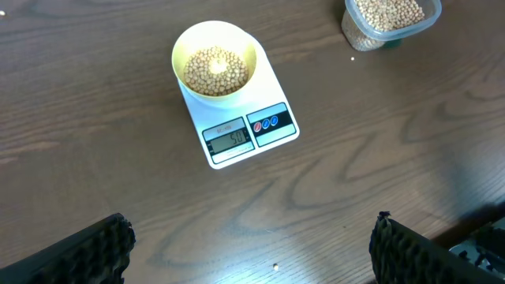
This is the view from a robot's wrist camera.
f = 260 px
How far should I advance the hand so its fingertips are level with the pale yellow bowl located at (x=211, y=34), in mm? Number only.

340

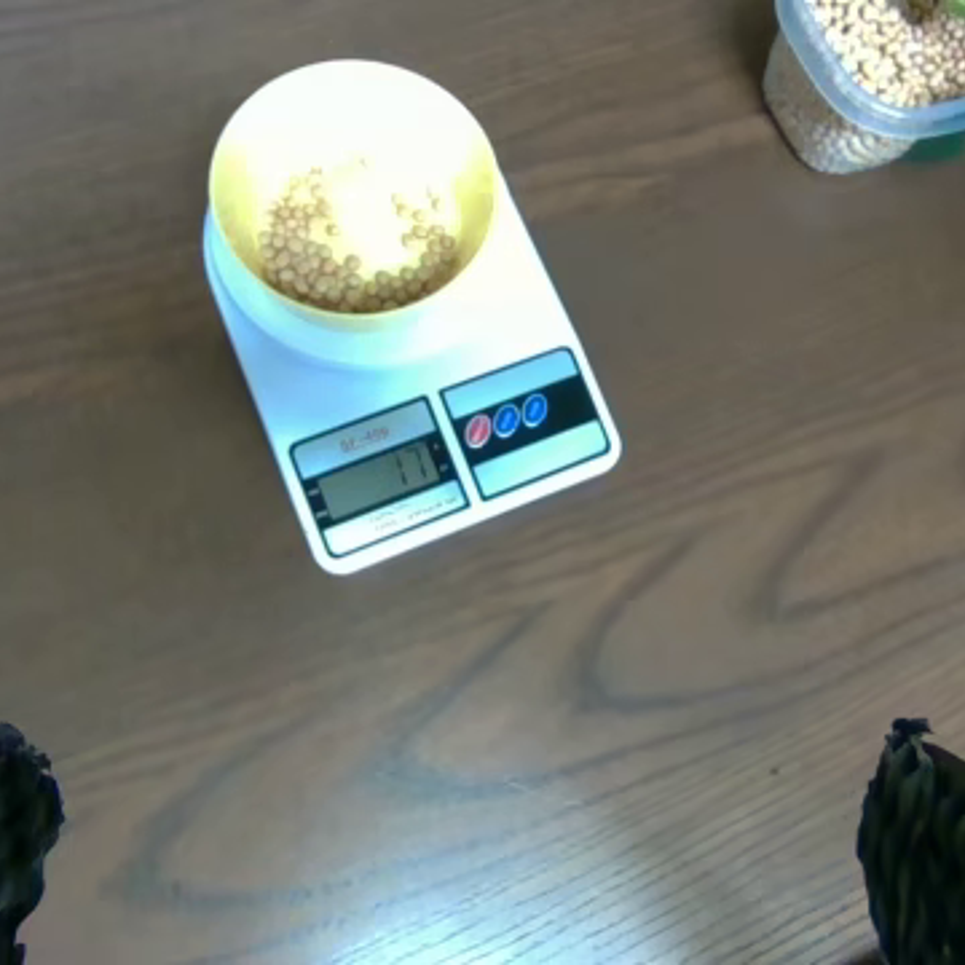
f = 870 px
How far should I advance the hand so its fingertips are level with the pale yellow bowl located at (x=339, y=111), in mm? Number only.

342

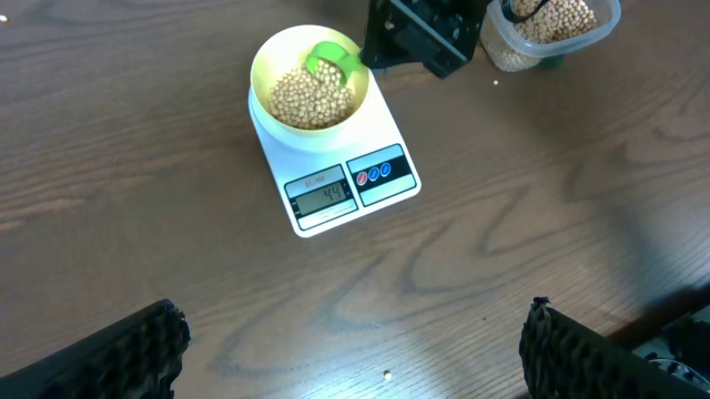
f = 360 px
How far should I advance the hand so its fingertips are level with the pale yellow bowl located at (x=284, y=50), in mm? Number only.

338

